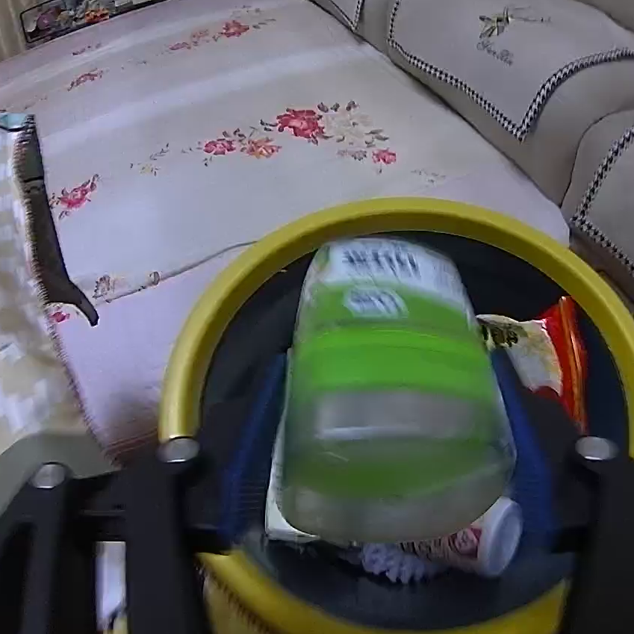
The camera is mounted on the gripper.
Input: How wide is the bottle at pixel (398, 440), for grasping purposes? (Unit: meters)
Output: about 0.04 m
